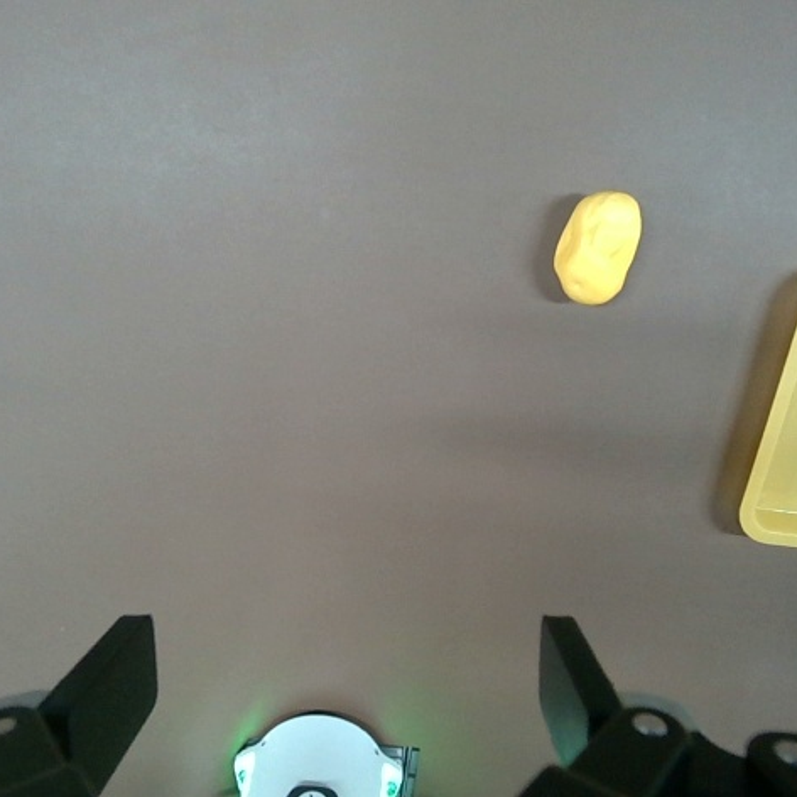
the yellow potato grip opening: 61 mm
length estimate for the yellow potato: 91 mm
the yellow potato camera distance: 523 mm
